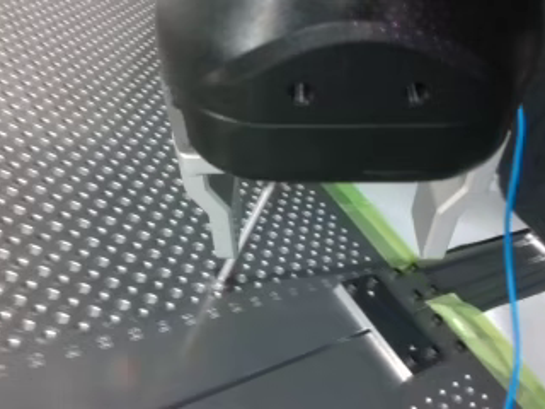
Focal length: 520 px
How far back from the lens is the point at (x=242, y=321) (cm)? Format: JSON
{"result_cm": 38.3}
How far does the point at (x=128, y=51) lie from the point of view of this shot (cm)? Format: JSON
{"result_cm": 63.7}
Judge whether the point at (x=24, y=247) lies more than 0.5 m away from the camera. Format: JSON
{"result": false}
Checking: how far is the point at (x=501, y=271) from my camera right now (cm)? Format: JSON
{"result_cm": 62.2}
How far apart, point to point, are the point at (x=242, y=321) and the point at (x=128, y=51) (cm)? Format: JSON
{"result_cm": 40.0}
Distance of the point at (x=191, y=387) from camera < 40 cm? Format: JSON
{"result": true}
